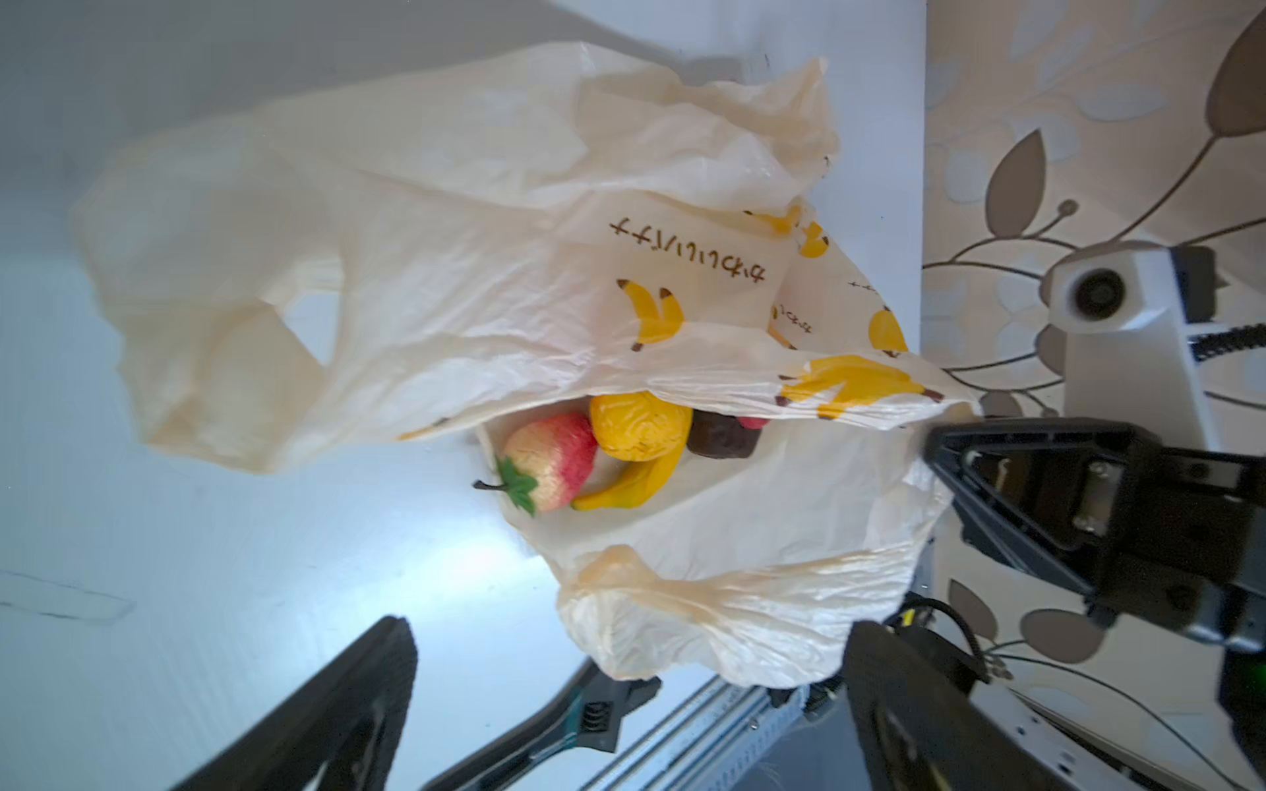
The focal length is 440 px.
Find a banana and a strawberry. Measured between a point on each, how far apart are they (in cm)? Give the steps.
Banana: at (637, 484), depth ~ 31.7 cm
Strawberry: at (548, 466), depth ~ 25.5 cm
Gap across the image ~ 5.7 cm
Depth gap = 31.7 - 25.5 = 6.2 cm
Straight-line distance = sqrt(gap across the image**2 + depth gap**2) = sqrt(5.7**2 + 6.2**2) = 8.4 cm
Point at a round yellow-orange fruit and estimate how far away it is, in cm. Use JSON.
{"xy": [637, 424], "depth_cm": 27.3}
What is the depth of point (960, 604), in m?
0.699
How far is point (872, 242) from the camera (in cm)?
50.2
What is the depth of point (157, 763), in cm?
20.3
